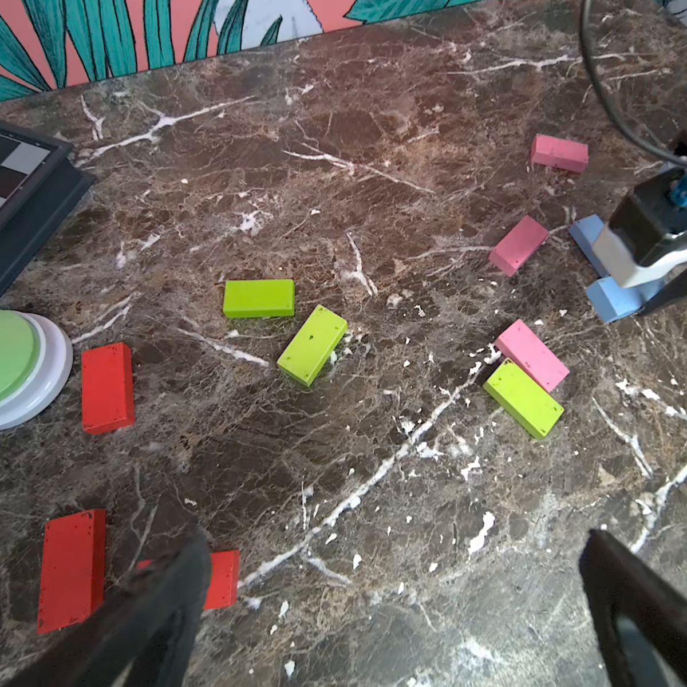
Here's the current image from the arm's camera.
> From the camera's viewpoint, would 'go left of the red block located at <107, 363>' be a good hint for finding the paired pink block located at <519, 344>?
no
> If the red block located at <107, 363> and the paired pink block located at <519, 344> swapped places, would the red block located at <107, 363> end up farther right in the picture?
yes
